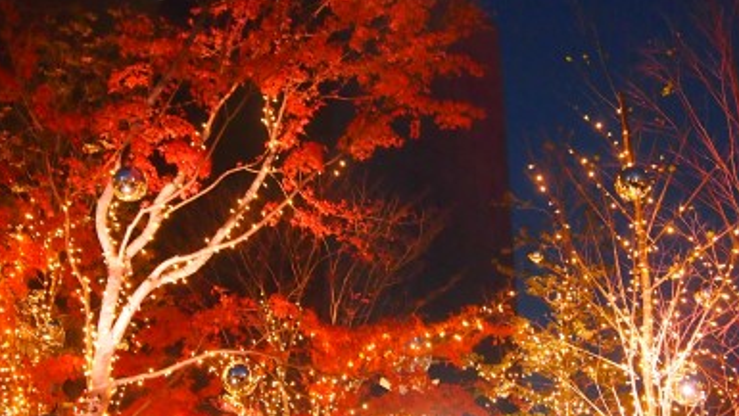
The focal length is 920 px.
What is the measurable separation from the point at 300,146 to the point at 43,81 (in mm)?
3595

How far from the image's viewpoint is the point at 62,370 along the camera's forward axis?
11.3 metres

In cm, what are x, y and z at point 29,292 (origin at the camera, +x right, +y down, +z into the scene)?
(-501, 126, 1386)

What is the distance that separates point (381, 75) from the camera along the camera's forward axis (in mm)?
11482

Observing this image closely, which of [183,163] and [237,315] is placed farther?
[237,315]

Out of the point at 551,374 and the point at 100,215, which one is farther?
the point at 551,374

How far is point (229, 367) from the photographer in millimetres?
13278

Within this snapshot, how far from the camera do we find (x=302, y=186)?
1126 cm

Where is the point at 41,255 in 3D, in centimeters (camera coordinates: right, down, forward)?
(-402, 60, 1152)

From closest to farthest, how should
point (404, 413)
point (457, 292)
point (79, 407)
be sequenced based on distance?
point (79, 407), point (404, 413), point (457, 292)

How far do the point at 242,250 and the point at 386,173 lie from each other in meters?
6.71

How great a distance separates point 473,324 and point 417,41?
5.86 m

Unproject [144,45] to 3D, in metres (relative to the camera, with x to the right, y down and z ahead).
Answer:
(-2.56, -1.86, 10.79)

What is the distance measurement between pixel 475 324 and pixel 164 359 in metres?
5.13

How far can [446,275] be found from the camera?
25782mm

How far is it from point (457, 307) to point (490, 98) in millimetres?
7259

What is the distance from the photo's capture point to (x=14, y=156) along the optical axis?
42.2 feet

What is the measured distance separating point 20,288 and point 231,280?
794 cm

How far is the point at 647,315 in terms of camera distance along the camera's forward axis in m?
8.51

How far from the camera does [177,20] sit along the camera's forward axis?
977 inches

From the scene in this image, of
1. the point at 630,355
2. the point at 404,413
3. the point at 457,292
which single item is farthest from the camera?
the point at 457,292

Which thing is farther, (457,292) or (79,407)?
(457,292)

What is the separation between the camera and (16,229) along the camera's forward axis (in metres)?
11.9
